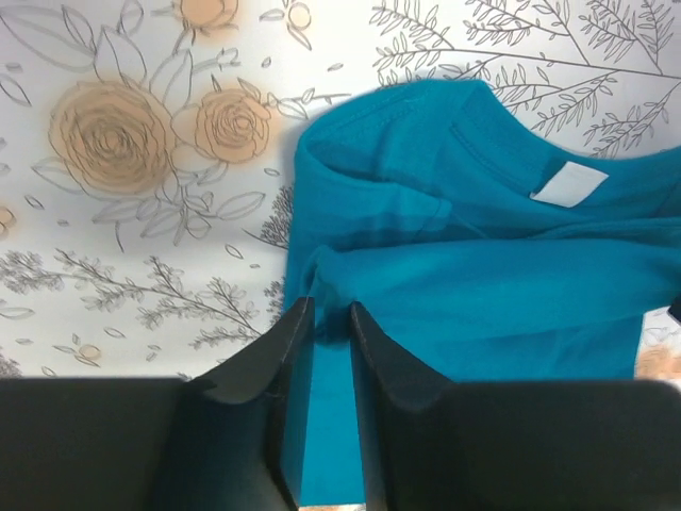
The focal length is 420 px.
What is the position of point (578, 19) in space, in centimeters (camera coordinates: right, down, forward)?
(10.0, -9.7, 16.7)

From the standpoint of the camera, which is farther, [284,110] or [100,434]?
[284,110]

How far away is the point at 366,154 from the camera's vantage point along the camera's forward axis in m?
0.167

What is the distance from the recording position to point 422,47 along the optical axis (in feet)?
0.513

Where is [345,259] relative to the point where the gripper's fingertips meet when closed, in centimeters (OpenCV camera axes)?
(0.7, -1.8, 1.9)

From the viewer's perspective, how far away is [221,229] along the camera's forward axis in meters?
0.169

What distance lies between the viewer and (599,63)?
0.586 feet

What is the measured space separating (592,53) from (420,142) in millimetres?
85

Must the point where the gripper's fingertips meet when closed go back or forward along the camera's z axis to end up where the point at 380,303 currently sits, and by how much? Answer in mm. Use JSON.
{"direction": "forward", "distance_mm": 30}

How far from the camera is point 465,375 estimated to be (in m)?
0.217

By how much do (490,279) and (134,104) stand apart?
0.157 metres

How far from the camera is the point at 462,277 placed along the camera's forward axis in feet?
0.604

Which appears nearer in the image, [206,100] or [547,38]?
[206,100]

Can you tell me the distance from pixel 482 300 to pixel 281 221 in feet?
0.317

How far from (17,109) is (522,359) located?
0.798 ft

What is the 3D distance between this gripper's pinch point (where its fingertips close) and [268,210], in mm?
50

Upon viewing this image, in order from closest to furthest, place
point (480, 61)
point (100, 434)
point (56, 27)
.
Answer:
point (100, 434) < point (56, 27) < point (480, 61)

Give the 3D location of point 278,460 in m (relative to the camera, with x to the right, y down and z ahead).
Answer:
(-0.010, 0.038, 0.079)

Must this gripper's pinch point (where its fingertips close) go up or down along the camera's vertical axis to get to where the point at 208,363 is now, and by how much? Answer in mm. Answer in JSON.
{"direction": "down", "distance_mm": 31}

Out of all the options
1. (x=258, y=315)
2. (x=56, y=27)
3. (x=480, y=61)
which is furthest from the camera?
(x=258, y=315)

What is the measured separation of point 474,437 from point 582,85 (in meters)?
0.199

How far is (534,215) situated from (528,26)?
0.268 feet

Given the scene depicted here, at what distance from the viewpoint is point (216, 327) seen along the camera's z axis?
189mm

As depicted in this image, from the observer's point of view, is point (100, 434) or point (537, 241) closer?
point (100, 434)

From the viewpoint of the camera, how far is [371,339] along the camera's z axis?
10.4 centimetres

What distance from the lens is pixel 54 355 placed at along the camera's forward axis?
0.572 feet

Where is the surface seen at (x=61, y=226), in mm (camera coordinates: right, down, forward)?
(-99, -12, 152)
